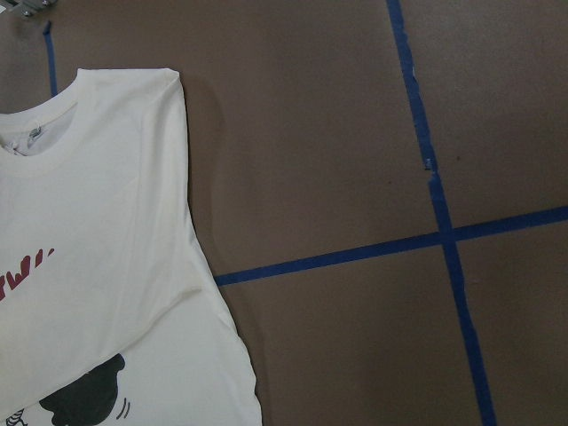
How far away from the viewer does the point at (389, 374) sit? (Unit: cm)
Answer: Close to 32.6 cm.
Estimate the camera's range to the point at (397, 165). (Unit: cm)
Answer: 33.6 cm, roughly.
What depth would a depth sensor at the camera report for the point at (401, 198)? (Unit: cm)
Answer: 33.3 cm.
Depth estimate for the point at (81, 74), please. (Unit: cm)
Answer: Approximately 48.4 cm.
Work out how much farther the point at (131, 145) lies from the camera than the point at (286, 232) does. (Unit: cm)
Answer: by 7.8 cm
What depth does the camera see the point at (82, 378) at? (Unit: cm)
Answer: Depth: 44.6 cm.
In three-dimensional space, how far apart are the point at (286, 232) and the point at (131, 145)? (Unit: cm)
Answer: My estimate is 20.7 cm.
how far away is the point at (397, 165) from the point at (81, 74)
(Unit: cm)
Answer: Just about 38.5 cm.
